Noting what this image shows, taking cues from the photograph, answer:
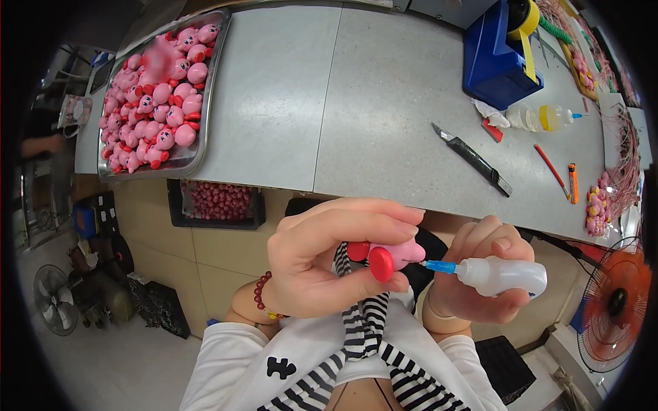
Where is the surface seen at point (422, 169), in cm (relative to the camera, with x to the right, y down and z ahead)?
(9.9, -5.3, 22.5)

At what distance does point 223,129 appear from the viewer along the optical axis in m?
0.213

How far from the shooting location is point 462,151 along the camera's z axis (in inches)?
8.29

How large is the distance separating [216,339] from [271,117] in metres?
0.278

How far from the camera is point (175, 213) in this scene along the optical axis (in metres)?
0.955

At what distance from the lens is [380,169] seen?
0.741ft

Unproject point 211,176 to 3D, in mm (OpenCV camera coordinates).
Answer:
(-157, -50, 228)

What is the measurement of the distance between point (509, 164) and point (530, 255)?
207 mm

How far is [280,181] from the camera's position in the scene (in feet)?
0.752

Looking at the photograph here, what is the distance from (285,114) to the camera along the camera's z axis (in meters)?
0.212

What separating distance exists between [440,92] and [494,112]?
7.6 centimetres

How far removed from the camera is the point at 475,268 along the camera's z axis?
0.309ft

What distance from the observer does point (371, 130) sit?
0.216m

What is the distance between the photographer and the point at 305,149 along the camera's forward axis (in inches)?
8.72

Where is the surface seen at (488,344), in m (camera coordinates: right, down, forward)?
(1.226, 1.034, 1.121)
